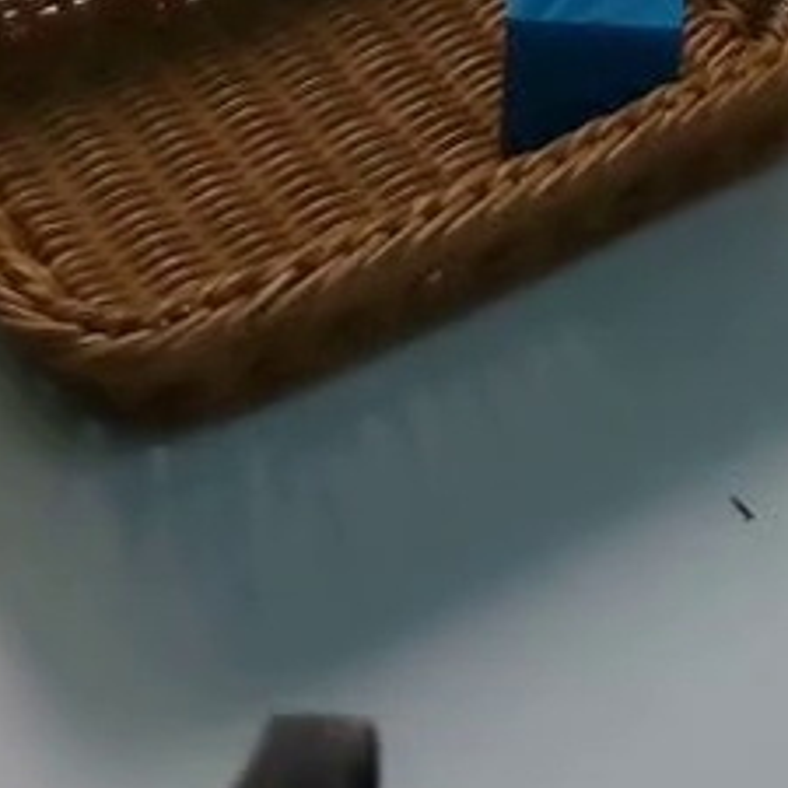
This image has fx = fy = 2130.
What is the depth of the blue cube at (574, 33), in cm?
59.6
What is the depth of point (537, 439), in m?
0.570
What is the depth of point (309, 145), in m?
0.633
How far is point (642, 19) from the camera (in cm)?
59.2
